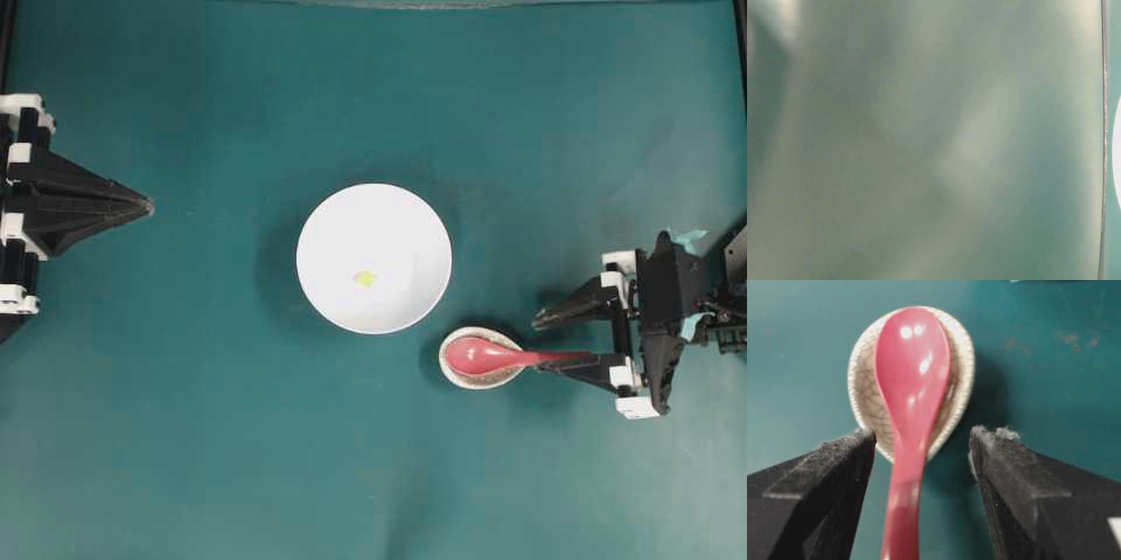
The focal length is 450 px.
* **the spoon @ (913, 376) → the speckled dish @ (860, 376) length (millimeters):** 25
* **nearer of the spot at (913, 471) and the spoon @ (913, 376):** spot at (913, 471)
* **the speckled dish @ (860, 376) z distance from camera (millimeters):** 217
